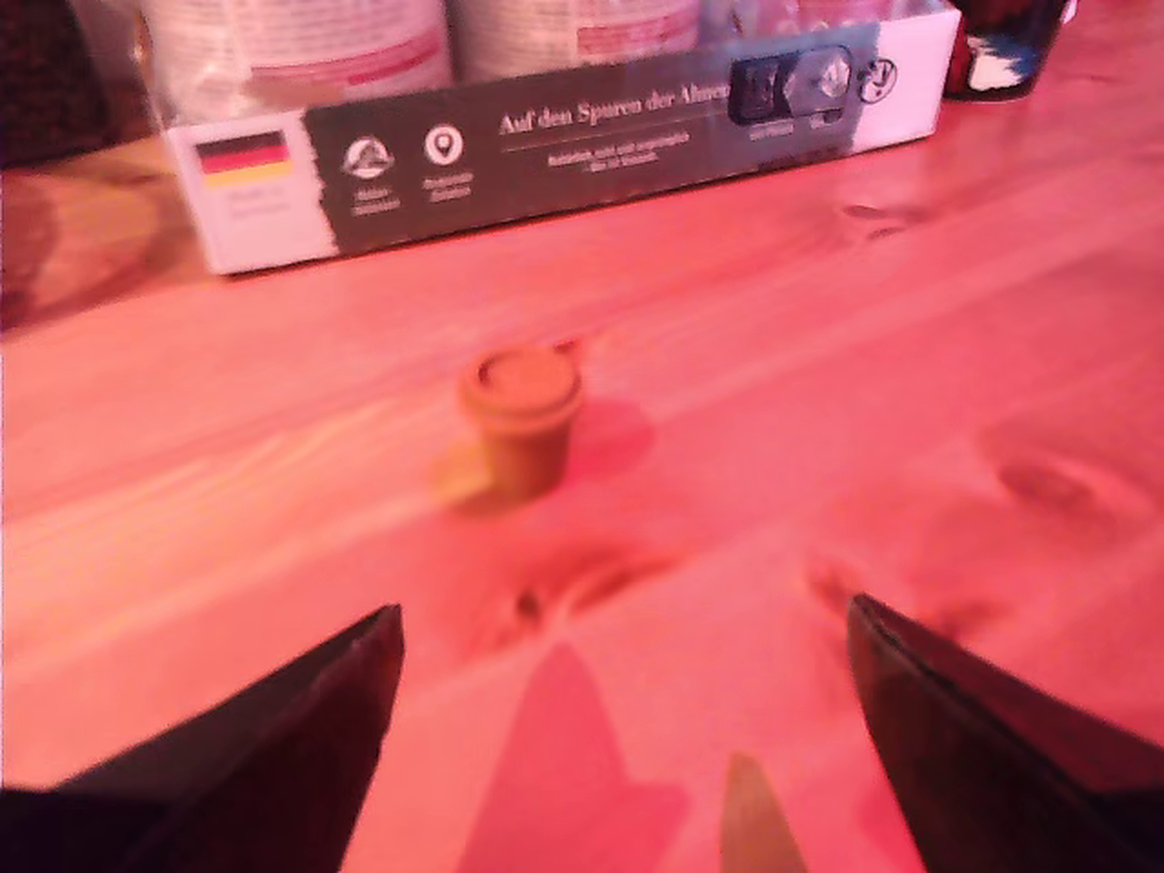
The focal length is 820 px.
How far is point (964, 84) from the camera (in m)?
0.40
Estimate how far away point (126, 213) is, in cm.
32.3
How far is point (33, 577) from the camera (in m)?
0.19
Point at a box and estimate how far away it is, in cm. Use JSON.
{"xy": [353, 177], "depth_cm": 27.7}
